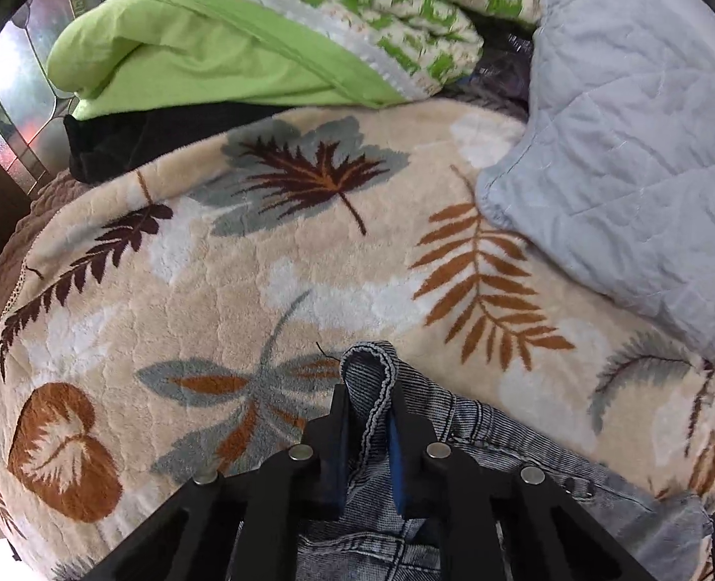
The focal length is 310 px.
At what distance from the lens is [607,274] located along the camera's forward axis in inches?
8.76

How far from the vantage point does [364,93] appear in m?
0.256

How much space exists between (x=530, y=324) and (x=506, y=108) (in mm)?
257

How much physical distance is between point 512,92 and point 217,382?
419 mm

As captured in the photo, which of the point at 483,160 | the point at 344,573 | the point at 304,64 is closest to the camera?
the point at 344,573

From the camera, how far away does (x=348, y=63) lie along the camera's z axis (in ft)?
0.734

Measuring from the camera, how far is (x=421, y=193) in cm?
25.9

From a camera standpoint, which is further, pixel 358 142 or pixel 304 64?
pixel 358 142

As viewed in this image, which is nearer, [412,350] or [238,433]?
[238,433]

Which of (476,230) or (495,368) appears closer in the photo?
(495,368)

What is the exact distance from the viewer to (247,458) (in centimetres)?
16.4

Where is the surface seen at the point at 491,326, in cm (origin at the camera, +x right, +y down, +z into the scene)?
(10.3, 2.6, 22.0)

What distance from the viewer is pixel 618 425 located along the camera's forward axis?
0.647 ft

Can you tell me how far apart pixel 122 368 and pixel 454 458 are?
0.227 meters

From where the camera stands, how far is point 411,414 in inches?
3.66

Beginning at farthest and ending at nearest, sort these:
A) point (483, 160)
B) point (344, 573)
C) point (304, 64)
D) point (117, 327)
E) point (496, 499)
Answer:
point (483, 160) > point (304, 64) > point (117, 327) > point (344, 573) > point (496, 499)

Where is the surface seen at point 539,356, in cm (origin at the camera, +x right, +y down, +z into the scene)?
(14.8, 5.2, 21.6)

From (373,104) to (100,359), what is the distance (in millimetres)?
331

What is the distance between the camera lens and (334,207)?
0.247 m

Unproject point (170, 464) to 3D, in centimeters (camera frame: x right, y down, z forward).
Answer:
(-12.5, 11.2, 15.3)

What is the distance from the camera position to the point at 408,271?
0.228 metres

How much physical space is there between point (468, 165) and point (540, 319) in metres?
0.156

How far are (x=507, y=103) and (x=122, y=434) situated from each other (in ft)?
1.622
